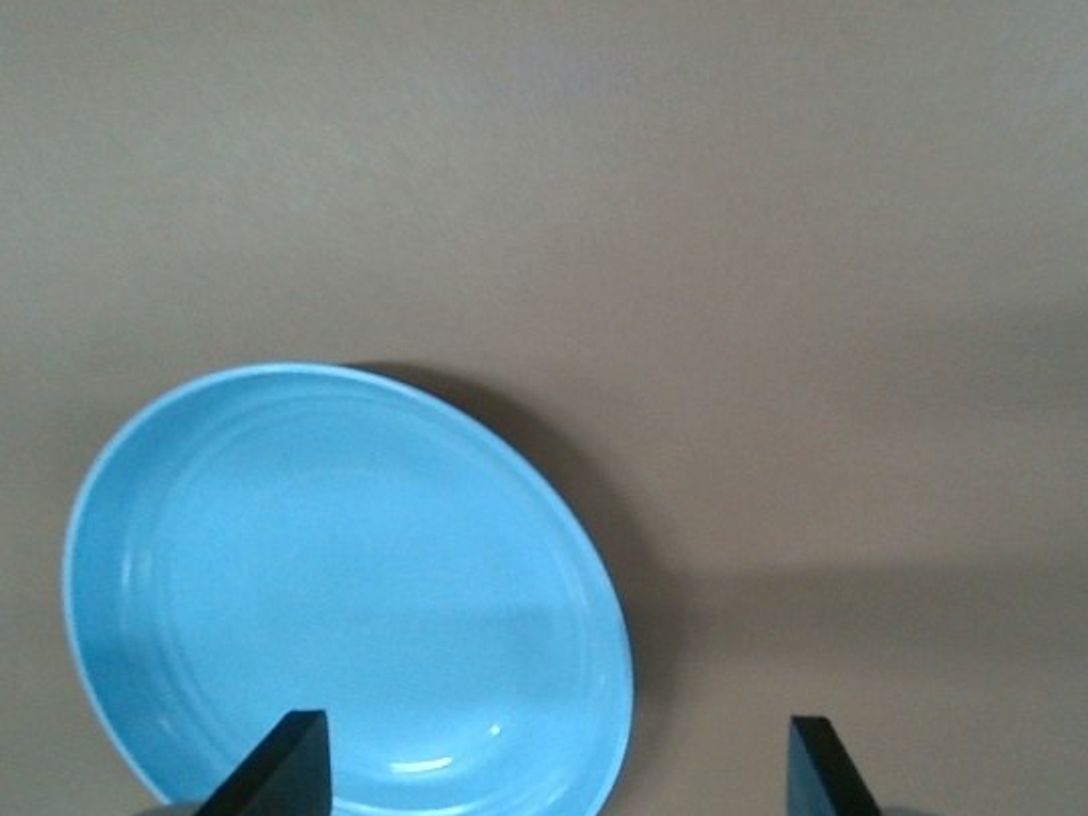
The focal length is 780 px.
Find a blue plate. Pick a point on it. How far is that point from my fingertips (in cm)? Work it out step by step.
Where the fingertips would meet: at (566, 734), depth ≈ 16.4 cm
Blue plate: at (301, 536), depth ≈ 26.8 cm
Forward = object depth - fingertip depth = 26.8 - 16.4 = 10.4 cm
Right of the fingertips ≈ -9.8 cm
Down from the fingertips ≈ -3.0 cm
Distance = √(forward² + right² + down²) = √(10.4² + (-9.8)² + (-3.0)²) = 14.6 cm
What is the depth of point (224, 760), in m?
0.297
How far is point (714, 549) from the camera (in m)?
0.250
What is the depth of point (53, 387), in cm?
27.3
